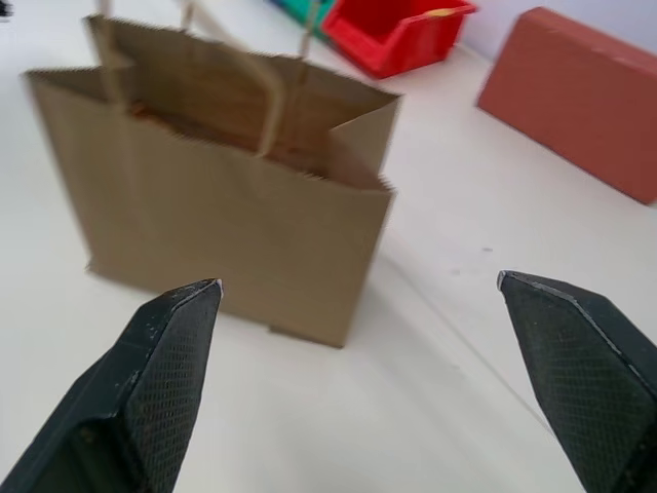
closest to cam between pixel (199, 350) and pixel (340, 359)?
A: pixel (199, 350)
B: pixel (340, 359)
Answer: A: pixel (199, 350)
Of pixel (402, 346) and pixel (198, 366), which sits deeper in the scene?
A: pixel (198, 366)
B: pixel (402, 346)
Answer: B: pixel (402, 346)
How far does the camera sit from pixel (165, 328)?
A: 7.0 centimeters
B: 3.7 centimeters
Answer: A: 7.0 centimeters
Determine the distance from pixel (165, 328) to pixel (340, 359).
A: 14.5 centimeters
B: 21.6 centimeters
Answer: B: 21.6 centimeters
